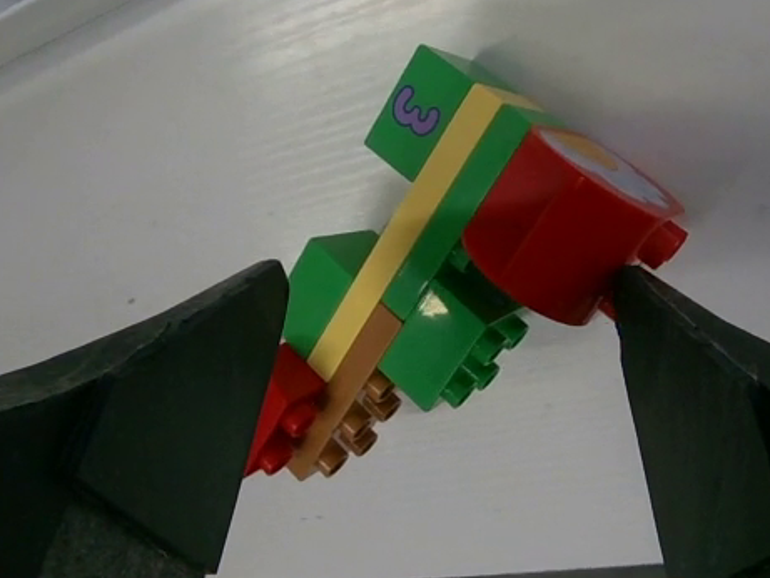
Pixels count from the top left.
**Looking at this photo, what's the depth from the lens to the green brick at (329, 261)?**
About 17.6 centimeters.

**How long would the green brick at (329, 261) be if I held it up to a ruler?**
I'd put the green brick at (329, 261) at 3.4 centimeters.

